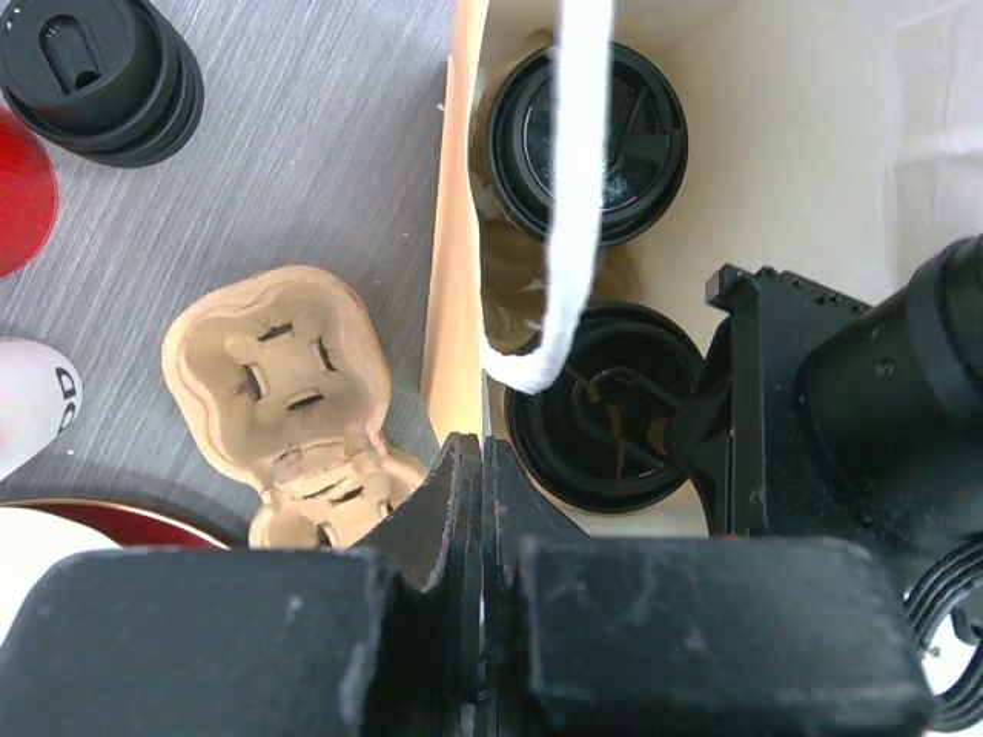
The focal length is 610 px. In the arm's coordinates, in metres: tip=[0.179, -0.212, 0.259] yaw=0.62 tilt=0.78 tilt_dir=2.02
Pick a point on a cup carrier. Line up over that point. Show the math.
Cup carrier: at (294, 392)
Going straight down, the gripper lands at: (417, 357)
Error right in the image ≈ -0.074 m
Error up in the image ≈ -0.017 m
Image right, in the arm's axes = (cos(yaw), sin(yaw)) = (cos(0.62), sin(0.62)) = (0.814, 0.581)
Image up, in the arm's axes = (-sin(yaw), cos(yaw)) = (-0.581, 0.814)
Move = error right × image right + error up × image up = -0.074 × (0.814, 0.581) + (-0.017) × (-0.581, 0.814) = (-0.050, -0.057) m
New position = tip + move = (0.179, -0.212) + (-0.050, -0.057) = (0.129, -0.269) m
Distance to move = √((-0.050)² + (-0.057)²) = 0.076 m
Lined up already (within 0.02 m)? 0.076 ≥ 0.02, so no
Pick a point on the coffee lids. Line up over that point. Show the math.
Coffee lids: at (653, 129)
Going straight down, the gripper lands at: (417, 357)
Error right in the image ≈ 0.097 m
Error up in the image ≈ 0.112 m
Image right, in the arm's axes = (cos(yaw), sin(yaw)) = (cos(0.62), sin(0.62)) = (0.814, 0.581)
Image up, in the arm's axes = (-sin(yaw), cos(yaw)) = (-0.581, 0.814)
Move = error right × image right + error up × image up = 0.097 × (0.814, 0.581) + 0.112 × (-0.581, 0.814) = (0.014, 0.148) m
New position = tip + move = (0.179, -0.212) + (0.014, 0.148) = (0.193, -0.064) m
Distance to move = √(0.014² + 0.148²) = 0.149 m
Lined up already (within 0.02 m)? 0.149 ≥ 0.02, so no
